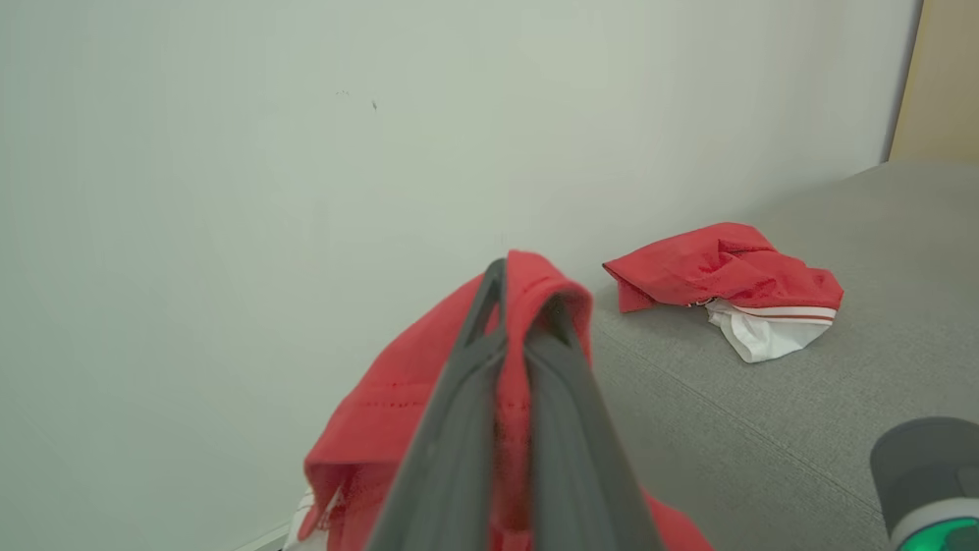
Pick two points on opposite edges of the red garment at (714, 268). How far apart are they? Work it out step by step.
True size ≈ 24.8 cm
Edges: (604, 265), (830, 272)
Size in the image = √((830 − 604)² + (272 − 265)²) = 226 px
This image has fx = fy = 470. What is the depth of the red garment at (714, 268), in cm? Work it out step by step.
Depth = focal length × true size / size in the image = 470 × 24.8 / 226 = 51.6 cm
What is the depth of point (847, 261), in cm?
61.4
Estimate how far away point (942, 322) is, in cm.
48.1
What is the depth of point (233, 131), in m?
0.453
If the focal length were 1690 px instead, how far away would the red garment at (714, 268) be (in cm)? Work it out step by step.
Depth = focal length × true size / size in the image = 1690 × 24.8 / 226 = 185.5 cm
